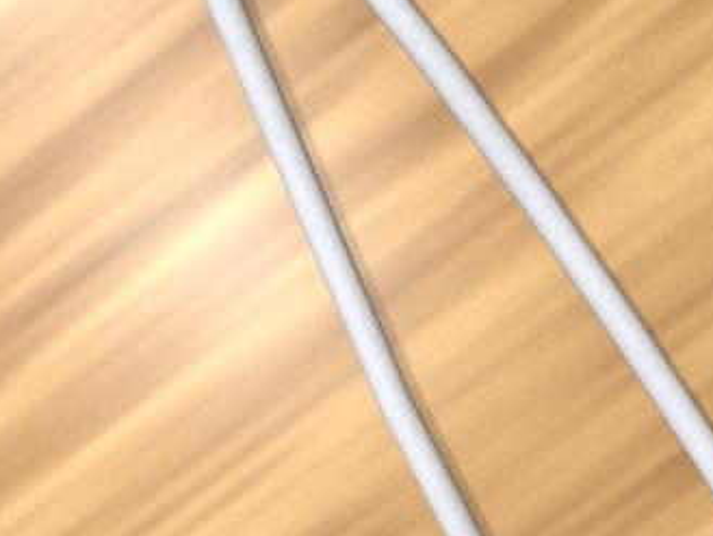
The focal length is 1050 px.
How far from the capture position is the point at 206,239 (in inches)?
5.23

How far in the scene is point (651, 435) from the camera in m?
0.132

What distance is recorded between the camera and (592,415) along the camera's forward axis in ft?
0.434

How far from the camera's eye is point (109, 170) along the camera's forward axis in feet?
0.436

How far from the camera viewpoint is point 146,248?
0.438 feet

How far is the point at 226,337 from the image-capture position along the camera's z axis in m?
0.134

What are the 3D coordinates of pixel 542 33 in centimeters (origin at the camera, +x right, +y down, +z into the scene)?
(2.3, -2.9, 12.9)

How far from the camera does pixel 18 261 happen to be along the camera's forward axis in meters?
0.134

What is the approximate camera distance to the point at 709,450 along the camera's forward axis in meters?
0.128

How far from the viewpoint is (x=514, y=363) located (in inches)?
5.21
